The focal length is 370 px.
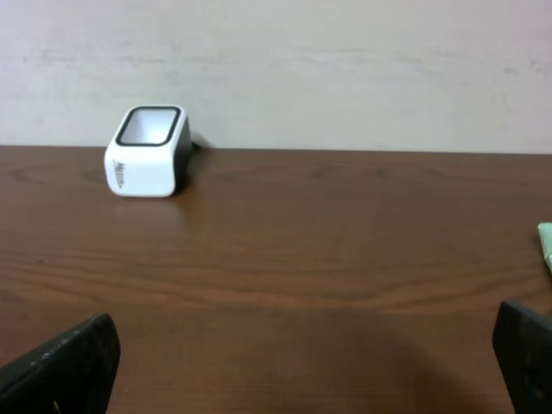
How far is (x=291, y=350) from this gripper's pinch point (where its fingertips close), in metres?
0.206

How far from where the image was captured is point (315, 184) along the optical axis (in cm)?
51.3

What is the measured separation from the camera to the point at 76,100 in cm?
59.2

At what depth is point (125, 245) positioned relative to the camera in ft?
1.332

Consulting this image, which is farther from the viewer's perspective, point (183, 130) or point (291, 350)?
point (183, 130)

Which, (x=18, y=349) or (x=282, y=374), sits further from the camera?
(x=18, y=349)

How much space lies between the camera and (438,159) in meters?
0.575

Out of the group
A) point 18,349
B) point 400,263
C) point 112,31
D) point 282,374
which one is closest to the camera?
point 282,374

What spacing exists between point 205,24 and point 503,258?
0.476 meters

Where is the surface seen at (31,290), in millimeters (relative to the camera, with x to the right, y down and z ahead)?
(-222, 76, 352)

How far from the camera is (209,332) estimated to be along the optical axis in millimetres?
304

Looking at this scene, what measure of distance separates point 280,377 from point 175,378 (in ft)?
0.245

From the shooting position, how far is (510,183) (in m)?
0.501

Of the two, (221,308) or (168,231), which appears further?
(168,231)

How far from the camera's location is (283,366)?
10.81 inches

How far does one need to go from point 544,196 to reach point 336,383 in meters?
0.402

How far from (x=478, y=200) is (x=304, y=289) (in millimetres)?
278

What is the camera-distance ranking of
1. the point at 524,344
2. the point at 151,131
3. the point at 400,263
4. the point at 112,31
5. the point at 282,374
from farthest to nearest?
the point at 112,31, the point at 151,131, the point at 400,263, the point at 282,374, the point at 524,344

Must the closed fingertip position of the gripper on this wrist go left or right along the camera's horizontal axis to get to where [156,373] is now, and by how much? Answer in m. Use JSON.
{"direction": "left", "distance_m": 0.091}

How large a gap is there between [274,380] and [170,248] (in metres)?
0.190

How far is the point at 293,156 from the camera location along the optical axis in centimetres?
59.6

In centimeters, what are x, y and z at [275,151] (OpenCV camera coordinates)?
(0.0, -9.2, 61.6)

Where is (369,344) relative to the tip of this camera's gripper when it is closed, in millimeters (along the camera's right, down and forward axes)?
(68, 73, 192)

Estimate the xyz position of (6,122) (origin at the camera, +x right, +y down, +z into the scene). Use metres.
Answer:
(-0.433, -0.136, 0.622)

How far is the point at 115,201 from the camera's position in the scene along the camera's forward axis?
1.594 feet

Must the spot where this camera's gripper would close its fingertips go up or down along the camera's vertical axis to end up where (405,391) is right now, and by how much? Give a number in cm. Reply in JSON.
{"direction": "down", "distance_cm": 9.3}

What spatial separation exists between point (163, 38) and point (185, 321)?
1.341ft
